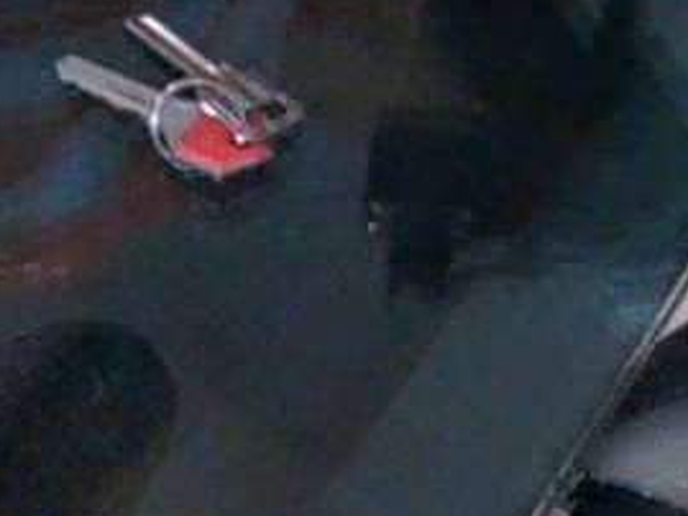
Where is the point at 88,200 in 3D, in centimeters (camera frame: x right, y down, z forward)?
(-5.1, -1.1, 20.9)

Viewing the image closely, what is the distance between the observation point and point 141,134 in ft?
0.710

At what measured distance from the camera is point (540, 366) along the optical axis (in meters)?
0.205

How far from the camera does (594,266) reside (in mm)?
215

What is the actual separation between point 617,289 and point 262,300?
0.239ft

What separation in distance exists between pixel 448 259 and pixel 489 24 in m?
0.059

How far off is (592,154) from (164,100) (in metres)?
0.091

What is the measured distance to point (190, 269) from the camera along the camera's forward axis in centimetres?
20.4

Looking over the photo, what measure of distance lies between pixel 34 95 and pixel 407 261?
0.084m

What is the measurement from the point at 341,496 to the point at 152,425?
0.100 metres

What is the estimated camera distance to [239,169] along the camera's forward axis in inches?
8.31

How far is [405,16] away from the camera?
0.234 metres

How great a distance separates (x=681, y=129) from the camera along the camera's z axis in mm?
230

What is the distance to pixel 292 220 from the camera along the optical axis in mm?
211

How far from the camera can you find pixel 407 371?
7.89 inches

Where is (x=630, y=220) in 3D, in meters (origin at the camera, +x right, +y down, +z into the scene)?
(0.061, -0.008, 0.221)

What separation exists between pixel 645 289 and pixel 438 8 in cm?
7.8

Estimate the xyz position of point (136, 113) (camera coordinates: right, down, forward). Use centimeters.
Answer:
(-4.2, -2.9, 21.6)
